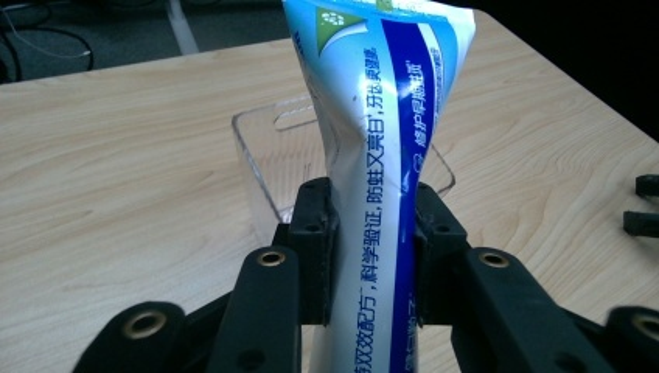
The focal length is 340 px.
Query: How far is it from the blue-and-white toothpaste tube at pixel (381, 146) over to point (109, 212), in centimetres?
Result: 27.3
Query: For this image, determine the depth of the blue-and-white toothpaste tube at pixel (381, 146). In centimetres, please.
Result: 7.3
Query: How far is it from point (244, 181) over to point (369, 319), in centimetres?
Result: 16.9
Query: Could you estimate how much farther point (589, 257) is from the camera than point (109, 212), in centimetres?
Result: 4.6
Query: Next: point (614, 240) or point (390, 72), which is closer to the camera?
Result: point (390, 72)
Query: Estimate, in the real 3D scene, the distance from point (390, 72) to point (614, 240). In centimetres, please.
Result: 38.1
